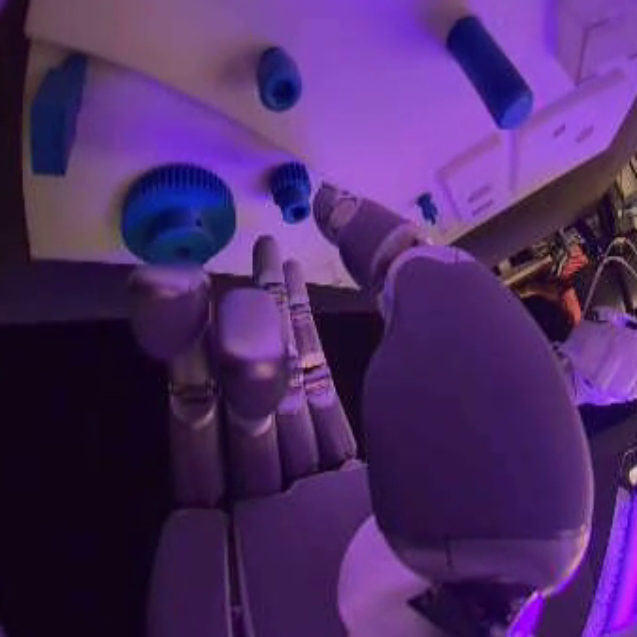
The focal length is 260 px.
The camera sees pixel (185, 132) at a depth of 9.0 cm.
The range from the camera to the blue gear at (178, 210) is 11.1 cm.
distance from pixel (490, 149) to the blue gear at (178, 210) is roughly 19.9 cm
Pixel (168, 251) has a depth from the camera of 12.1 cm.
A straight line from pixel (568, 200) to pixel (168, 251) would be 55.1 cm long.
